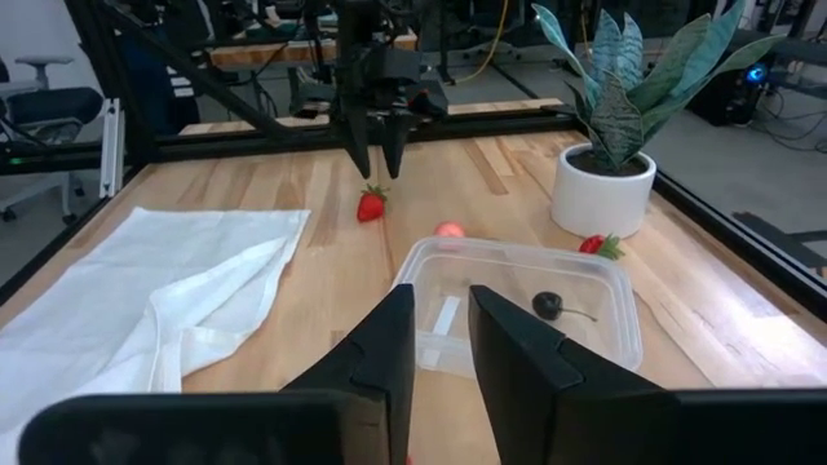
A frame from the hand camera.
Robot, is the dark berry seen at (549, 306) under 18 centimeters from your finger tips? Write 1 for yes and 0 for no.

0

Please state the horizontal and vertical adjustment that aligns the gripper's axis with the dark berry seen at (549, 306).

10.3 centimeters to the right and 12.3 centimeters down

